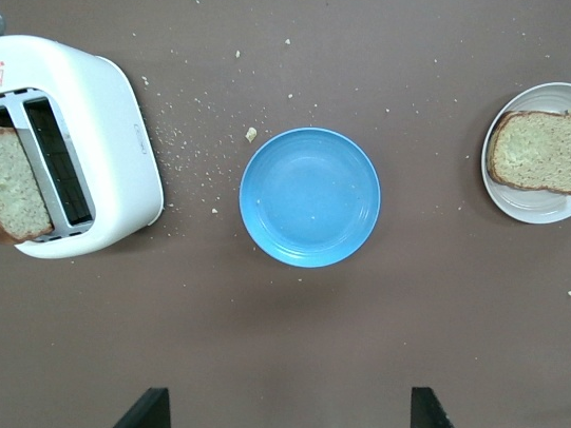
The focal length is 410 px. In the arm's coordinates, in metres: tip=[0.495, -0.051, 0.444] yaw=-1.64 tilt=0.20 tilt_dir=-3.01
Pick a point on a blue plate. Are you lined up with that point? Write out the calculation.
Blue plate: pixel (310, 187)
Spot straight below the gripper: (298, 200)
Error right in the image ≈ 0.018 m
Error up in the image ≈ 0.017 m
Image right, in the arm's axes = (cos(yaw), sin(yaw)) = (cos(-1.64), sin(-1.64)) = (-0.069, -0.998)
Image up, in the arm's axes = (-sin(yaw), cos(yaw)) = (0.998, -0.069)
Move = error right × image right + error up × image up = 0.018 × (-0.069, -0.998) + 0.017 × (0.998, -0.069) = (0.016, -0.019) m
Goal = tip + move = (0.495, -0.051) + (0.016, -0.019) = (0.511, -0.070) m
Distance to move = √(0.016² + (-0.019)²) = 0.025 m
Lined up (within 0.02 m)? 0.025 ≥ 0.02, so no
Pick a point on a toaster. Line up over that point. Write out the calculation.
Toaster: pixel (67, 99)
Spot straight below the gripper: (298, 200)
Error right in the image ≈ -0.221 m
Error up in the image ≈ 0.134 m
Image right, in the arm's axes = (cos(yaw), sin(yaw)) = (cos(-1.64), sin(-1.64)) = (-0.069, -0.998)
Image up, in the arm's axes = (-sin(yaw), cos(yaw)) = (0.998, -0.069)
Move = error right × image right + error up × image up = -0.221 × (-0.069, -0.998) + 0.134 × (0.998, -0.069) = (0.149, 0.211) m
Goal = tip + move = (0.495, -0.051) + (0.149, 0.211) = (0.644, 0.160) m
Distance to move = √(0.149² + 0.211²) = 0.258 m
Lined up to begin with (within 0.02 m)? 0.258 ≥ 0.02, so no
